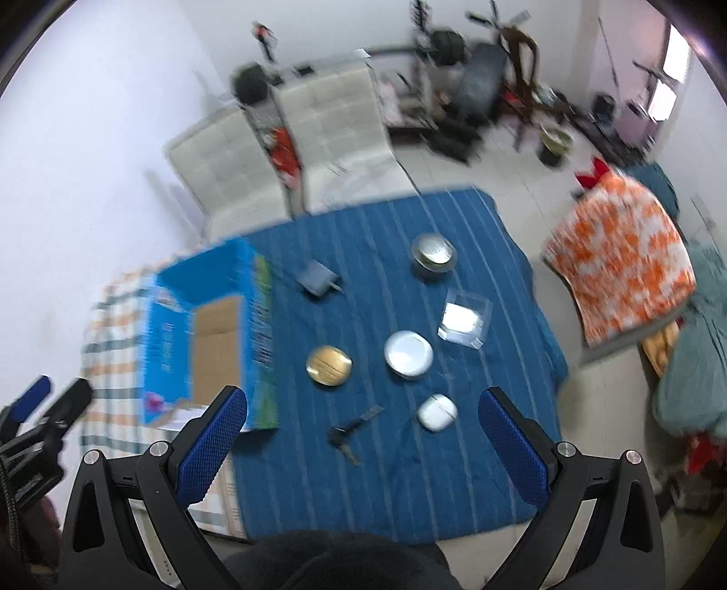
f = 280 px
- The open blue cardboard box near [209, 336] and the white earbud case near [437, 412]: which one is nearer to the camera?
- the white earbud case
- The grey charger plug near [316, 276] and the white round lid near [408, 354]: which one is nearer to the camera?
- the white round lid
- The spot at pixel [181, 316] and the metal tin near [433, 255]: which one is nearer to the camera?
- the metal tin near [433, 255]
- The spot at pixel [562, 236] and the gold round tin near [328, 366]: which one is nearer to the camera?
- the gold round tin near [328, 366]
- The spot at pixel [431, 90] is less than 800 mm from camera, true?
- no
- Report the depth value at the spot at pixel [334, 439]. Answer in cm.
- 40.6 cm
